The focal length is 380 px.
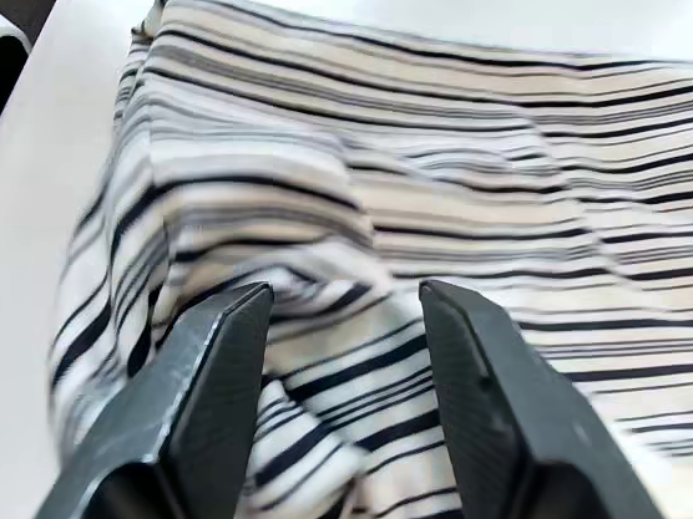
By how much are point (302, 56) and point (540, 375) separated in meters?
0.15

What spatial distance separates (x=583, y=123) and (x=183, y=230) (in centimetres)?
18.4

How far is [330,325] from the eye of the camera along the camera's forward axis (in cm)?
10.1

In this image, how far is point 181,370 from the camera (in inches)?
2.41

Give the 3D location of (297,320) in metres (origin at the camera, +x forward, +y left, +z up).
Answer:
(0.099, 0.013, -0.016)

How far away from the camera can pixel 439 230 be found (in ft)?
0.44

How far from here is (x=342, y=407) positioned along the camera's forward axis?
0.10 meters

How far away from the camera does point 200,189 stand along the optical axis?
9.3 cm

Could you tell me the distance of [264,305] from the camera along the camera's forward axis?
86 mm

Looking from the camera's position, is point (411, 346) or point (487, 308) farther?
point (411, 346)

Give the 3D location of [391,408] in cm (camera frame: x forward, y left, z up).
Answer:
(9.5, -1.2, -3.8)

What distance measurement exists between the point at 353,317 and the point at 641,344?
0.319ft

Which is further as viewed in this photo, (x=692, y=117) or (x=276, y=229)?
(x=692, y=117)

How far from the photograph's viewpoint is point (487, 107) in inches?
6.95

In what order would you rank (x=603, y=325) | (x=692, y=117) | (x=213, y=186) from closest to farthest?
(x=213, y=186)
(x=603, y=325)
(x=692, y=117)

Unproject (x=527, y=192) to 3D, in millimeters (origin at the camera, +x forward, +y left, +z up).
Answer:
(150, -72, 27)

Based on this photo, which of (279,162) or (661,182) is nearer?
(279,162)

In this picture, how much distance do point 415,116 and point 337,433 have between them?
5.21 inches

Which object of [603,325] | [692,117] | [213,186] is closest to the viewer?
[213,186]

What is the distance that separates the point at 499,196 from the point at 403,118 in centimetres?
5.3

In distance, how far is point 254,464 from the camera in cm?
8.1

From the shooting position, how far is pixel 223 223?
0.304ft

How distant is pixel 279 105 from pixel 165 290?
0.310 ft
